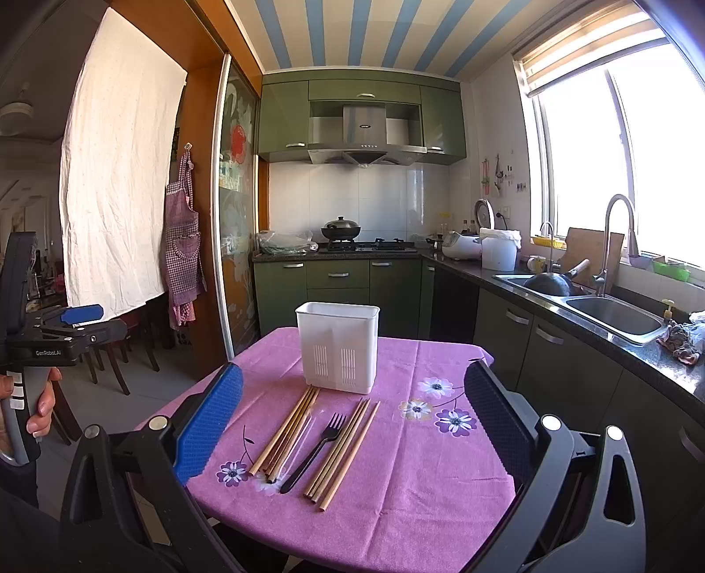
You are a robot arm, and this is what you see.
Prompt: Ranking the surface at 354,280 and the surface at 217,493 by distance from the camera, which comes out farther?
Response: surface at 354,280

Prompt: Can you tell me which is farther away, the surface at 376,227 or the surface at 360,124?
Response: surface at 376,227

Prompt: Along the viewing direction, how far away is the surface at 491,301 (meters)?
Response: 1.0

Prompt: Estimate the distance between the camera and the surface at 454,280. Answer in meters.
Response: 1.4

